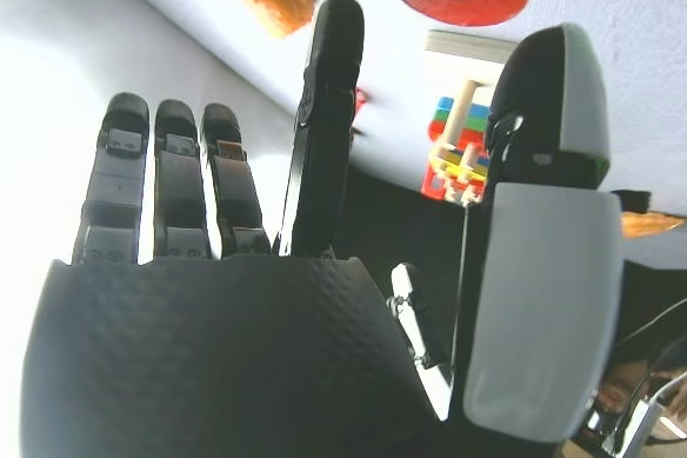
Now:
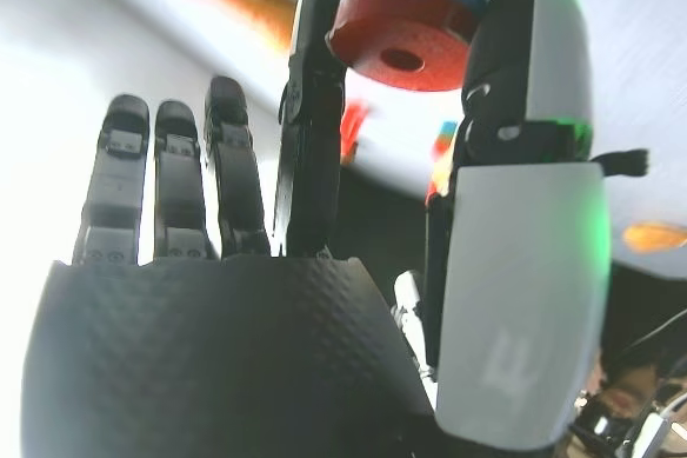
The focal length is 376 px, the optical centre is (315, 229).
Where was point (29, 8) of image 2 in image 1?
out of view
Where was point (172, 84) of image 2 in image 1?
[170, 68]
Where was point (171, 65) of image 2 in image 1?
[168, 51]
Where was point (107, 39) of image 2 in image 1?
[105, 23]
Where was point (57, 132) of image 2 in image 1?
[53, 116]
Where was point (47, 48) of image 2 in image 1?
[45, 30]
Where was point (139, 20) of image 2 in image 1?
[137, 4]
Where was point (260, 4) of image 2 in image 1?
out of view
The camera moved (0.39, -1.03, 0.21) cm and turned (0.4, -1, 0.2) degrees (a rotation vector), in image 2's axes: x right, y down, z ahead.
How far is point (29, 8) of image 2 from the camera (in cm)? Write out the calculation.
In image 1: out of view, so can't triangulate
Depth by eye ≈ 25.9 cm
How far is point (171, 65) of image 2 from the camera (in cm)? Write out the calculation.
In image 1: (168, 51)
Lens distortion: small
With the camera's turn undone = (168, 51) rotated by (-0.4, 1, -0.2) degrees = (175, 56)
Shift in y = 56 − 65 = -9 px, too small to triangulate
Depth by eye ≈ 36.4 cm
